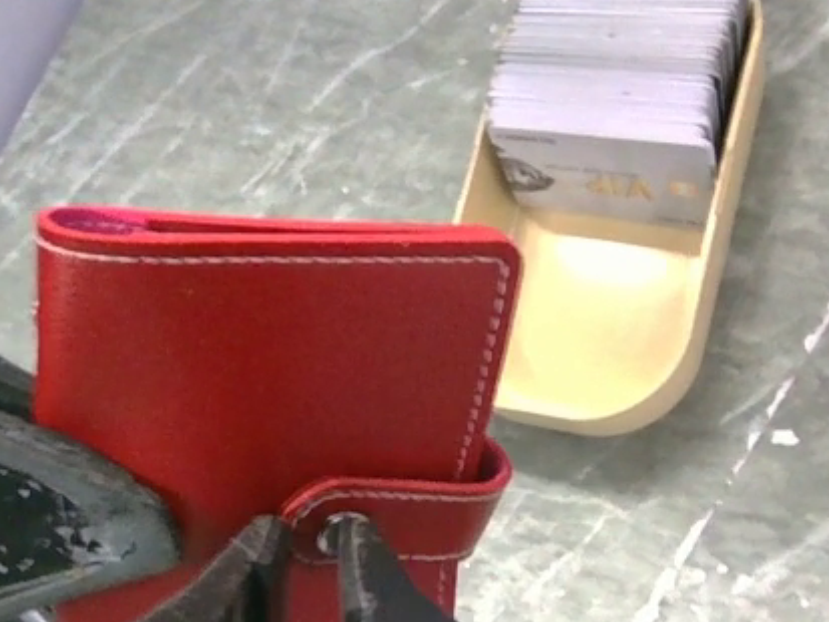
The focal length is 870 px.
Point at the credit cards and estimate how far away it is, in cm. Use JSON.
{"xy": [615, 75], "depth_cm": 32.2}
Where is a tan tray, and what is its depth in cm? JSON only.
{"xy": [603, 366], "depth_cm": 35.6}
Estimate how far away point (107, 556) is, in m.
0.143
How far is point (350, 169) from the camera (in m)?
0.445
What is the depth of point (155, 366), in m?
0.131
